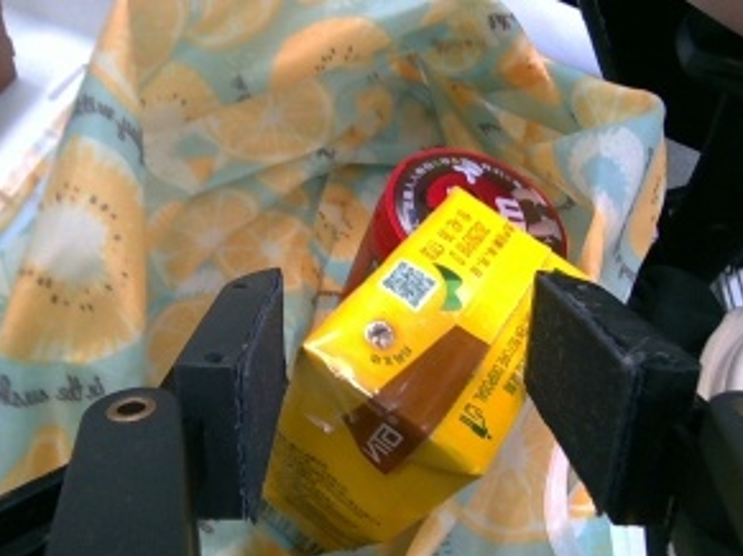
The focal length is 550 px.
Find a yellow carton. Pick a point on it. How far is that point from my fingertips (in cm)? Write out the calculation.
Where the fingertips would meet: pixel (402, 337), depth: about 11.2 cm
Yellow carton: pixel (407, 388), depth: about 10.1 cm
Ahead = object depth - fingertip depth = 10.1 - 11.2 = -1.1 cm
Right of the fingertips: about 0.0 cm
Down from the fingertips: about 0.9 cm
Straight-line distance = sqrt(ahead^2 + right^2 + down^2) = sqrt((-1.1)^2 + 0.0^2 + 0.9^2) = 1.4 cm
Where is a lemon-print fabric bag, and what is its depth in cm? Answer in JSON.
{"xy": [256, 105], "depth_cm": 19.6}
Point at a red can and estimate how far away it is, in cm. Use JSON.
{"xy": [437, 172], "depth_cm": 18.7}
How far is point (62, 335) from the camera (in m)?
0.110
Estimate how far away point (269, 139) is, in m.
0.213
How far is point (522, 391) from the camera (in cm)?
9.9
